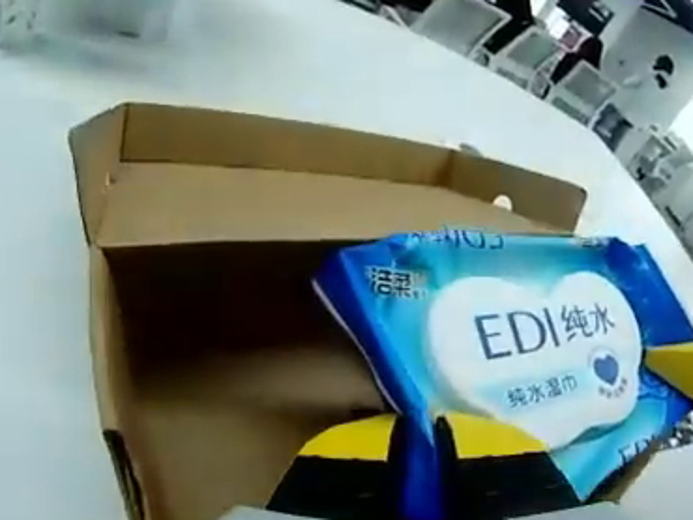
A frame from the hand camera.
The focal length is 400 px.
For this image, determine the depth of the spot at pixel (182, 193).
19.0 cm

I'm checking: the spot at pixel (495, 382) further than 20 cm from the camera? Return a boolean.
False

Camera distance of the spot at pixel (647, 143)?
336.1 cm

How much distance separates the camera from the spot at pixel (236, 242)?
14.4 cm

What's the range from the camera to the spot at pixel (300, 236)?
15.8 cm

